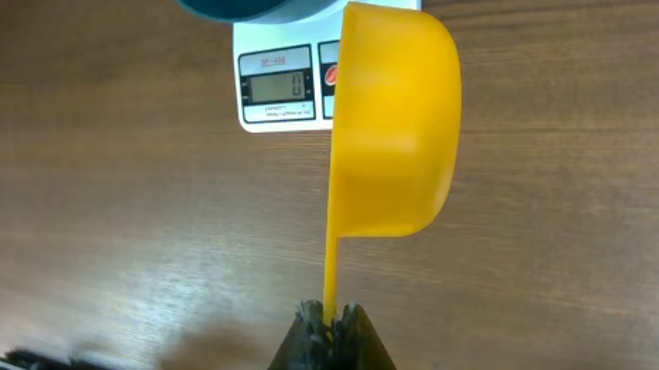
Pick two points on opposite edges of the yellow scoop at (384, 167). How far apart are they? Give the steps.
Actual size ≈ 2.7 cm
Edges: (331, 163), (452, 173)
Size in pixels = sqrt((452 - 331)^2 + (173 - 163)^2) = 121 px
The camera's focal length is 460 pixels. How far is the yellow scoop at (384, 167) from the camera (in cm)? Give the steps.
Depth = focal length * actual size / size in pixels = 460 * 2.7 / 121 = 10.3 cm
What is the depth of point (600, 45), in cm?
27.4
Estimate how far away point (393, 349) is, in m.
0.33
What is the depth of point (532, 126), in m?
0.29
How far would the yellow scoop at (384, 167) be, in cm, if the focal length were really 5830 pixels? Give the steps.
Depth = focal length * actual size / size in pixels = 5830 * 2.7 / 121 = 130.1 cm
